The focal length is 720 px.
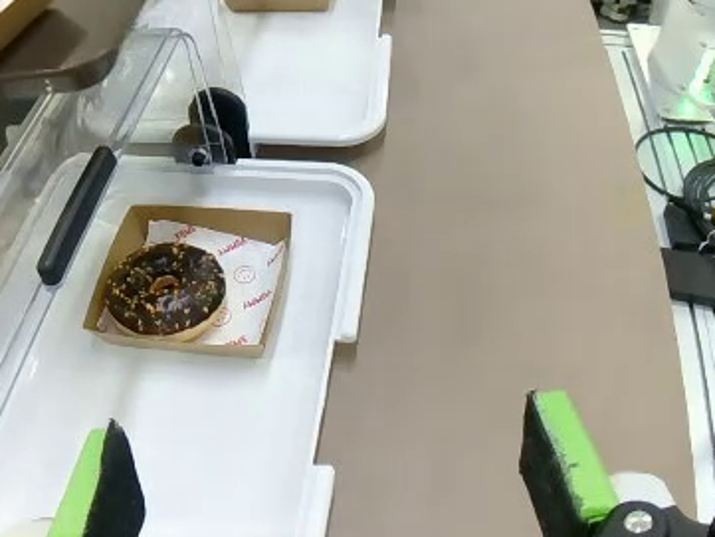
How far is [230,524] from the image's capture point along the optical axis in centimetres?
43.9

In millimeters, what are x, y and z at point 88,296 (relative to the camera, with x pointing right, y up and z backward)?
(-216, -24, -550)

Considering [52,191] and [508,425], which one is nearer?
[52,191]

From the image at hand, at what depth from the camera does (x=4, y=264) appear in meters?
0.382

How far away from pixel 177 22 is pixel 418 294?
298mm

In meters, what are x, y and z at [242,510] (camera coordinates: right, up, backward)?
(-0.071, -0.158, -0.444)

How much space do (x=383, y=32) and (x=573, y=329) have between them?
1.421 ft

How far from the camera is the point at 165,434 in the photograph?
0.477 m

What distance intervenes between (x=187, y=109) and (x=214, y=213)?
11.8 centimetres

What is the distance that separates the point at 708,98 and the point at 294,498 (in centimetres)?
80.6

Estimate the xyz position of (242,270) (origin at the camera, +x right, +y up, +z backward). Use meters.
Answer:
(-0.091, -0.002, -0.567)

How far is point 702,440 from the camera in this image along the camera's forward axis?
0.635 meters

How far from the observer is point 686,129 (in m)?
0.908

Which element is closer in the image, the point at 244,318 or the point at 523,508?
the point at 523,508

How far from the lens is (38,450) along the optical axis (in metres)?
0.466

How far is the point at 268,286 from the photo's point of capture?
55.8cm

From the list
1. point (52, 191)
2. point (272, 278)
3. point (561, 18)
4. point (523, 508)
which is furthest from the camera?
point (561, 18)

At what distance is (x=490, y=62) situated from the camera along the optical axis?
0.765 meters

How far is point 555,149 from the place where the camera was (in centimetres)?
67.4

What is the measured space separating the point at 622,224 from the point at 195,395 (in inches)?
15.44

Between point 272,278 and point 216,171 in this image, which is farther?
point 216,171

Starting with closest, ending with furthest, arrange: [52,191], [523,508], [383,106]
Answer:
[52,191] → [523,508] → [383,106]

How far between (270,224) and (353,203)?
0.072 meters
